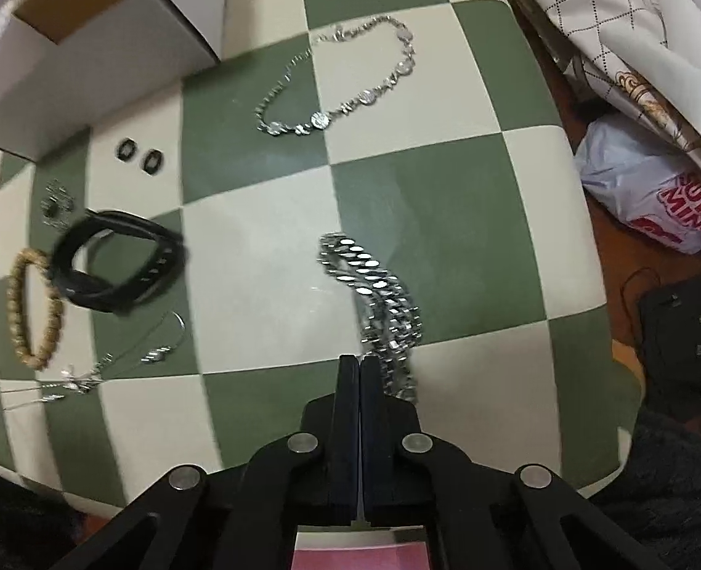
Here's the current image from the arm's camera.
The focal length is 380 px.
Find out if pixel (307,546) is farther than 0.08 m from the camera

Yes.

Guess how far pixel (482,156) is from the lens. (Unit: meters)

0.148 m.

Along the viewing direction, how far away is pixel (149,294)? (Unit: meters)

0.175 m.

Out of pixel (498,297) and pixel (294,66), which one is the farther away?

Pixel (294,66).

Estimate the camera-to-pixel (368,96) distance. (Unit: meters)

0.159 m.

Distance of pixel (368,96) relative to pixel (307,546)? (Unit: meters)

0.216 m.

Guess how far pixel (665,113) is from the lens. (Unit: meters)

0.315 m.

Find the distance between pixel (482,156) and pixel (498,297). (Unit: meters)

0.060 m.

